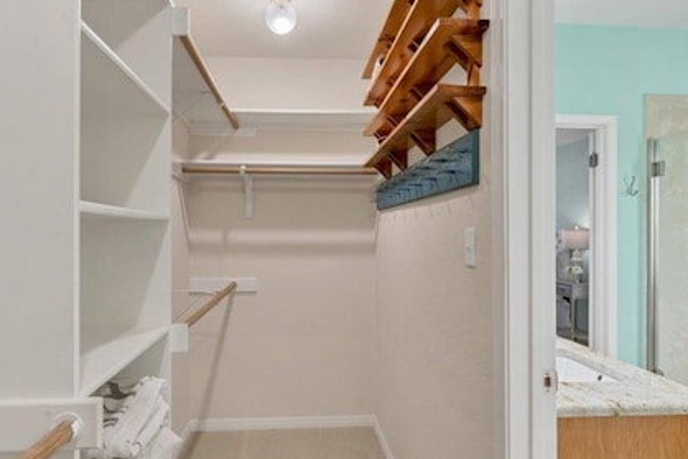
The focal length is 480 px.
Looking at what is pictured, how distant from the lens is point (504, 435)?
1191 mm

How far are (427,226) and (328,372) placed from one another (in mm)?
1701

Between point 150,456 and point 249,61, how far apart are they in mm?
2633

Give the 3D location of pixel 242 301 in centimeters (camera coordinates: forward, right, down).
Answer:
(321, -68, 48)

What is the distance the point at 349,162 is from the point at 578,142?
2771 mm

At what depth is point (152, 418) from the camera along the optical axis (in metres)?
1.22

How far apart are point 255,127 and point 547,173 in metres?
2.28

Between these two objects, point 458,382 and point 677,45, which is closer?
point 458,382

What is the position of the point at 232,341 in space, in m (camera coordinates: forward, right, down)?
(3.20, -0.75, 0.75)

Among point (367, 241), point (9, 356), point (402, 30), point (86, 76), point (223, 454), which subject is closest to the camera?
point (9, 356)

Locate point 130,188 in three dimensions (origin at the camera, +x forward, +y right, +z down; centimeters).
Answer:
(142, -64, -12)

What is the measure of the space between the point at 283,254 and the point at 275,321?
46cm

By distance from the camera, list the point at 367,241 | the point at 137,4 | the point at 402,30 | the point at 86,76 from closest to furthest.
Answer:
the point at 86,76 → the point at 137,4 → the point at 402,30 → the point at 367,241

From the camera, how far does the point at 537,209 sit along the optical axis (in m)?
1.20

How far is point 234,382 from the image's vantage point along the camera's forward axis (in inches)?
126

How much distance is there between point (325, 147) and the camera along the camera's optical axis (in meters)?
3.27

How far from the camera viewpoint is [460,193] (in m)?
1.57

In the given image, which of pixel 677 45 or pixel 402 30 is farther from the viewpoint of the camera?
pixel 677 45

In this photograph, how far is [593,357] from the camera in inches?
74.5

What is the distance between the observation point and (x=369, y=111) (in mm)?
2910

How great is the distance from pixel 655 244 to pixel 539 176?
217cm

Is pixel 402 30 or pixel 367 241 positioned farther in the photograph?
pixel 367 241

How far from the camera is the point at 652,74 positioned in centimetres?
294
